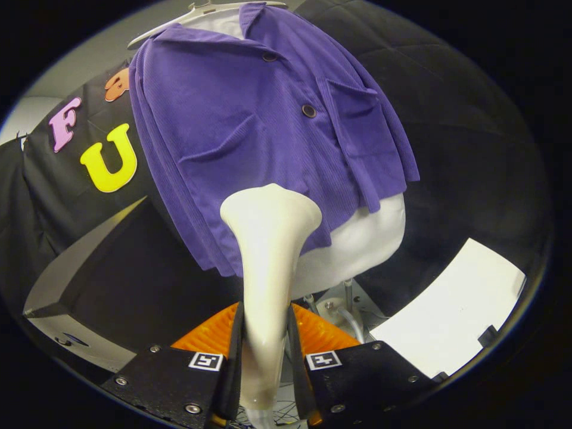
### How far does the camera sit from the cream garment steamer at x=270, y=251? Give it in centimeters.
14.0 centimeters

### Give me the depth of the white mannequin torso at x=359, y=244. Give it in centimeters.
31.4 centimeters

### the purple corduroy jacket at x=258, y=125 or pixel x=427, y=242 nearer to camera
The purple corduroy jacket at x=258, y=125

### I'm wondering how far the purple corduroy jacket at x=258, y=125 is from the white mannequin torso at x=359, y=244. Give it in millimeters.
264 millimeters

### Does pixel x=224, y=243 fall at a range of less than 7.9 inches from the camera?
No

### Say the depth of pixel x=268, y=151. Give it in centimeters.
25.3 centimeters

